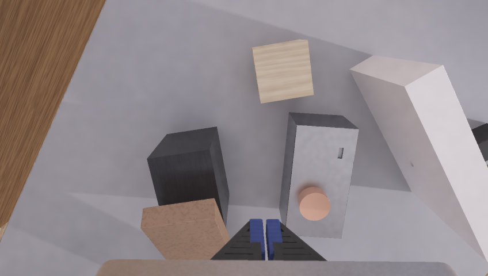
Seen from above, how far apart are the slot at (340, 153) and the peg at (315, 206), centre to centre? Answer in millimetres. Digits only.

60

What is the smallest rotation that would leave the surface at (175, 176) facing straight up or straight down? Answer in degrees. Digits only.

0

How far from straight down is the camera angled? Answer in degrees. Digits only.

17

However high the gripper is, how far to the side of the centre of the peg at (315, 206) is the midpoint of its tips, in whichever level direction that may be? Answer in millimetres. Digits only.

102

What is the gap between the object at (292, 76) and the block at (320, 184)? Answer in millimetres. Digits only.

26

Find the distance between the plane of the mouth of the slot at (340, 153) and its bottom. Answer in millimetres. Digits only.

4

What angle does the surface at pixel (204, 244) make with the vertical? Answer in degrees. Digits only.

58

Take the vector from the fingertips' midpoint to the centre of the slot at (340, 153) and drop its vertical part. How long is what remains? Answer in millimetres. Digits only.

93

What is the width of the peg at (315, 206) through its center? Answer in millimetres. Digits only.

32

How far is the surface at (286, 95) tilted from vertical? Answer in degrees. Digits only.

90

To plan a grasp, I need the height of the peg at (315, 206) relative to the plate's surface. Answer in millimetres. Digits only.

15

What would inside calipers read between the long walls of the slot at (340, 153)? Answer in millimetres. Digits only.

5

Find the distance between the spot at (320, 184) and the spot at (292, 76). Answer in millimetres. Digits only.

118

